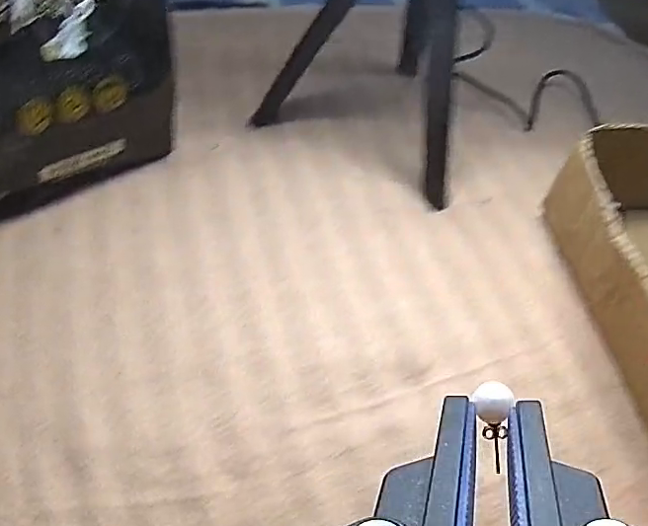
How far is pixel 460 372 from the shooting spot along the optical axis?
0.885ft

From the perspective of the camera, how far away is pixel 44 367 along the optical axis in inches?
9.71

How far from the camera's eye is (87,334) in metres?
0.260

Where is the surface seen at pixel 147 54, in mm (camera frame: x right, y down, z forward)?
(-94, -102, 288)

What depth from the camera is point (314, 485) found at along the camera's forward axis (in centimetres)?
22.9

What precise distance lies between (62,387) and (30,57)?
0.150 metres

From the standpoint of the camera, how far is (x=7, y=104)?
0.260m

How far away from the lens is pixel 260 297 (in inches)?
11.25

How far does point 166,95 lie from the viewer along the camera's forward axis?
0.306 metres

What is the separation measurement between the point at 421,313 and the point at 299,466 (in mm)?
99

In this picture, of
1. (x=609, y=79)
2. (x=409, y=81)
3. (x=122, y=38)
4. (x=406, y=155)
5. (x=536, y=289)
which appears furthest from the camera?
(x=609, y=79)

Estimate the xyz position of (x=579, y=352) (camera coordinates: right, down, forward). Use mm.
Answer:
(126, 46, 283)

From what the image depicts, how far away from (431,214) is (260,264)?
0.103 metres

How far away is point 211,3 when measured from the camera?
48.3cm

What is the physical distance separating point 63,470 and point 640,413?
26.2 centimetres

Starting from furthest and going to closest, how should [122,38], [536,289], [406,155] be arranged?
1. [406,155]
2. [536,289]
3. [122,38]

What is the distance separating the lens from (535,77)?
1.493 feet

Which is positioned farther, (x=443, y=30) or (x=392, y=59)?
(x=392, y=59)

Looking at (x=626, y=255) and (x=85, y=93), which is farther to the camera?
(x=85, y=93)

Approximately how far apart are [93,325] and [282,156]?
0.149 metres

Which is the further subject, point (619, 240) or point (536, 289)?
point (536, 289)

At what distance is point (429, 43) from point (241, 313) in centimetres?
16.8

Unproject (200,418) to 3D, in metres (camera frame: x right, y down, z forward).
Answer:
(-0.053, 0.063, 0.242)
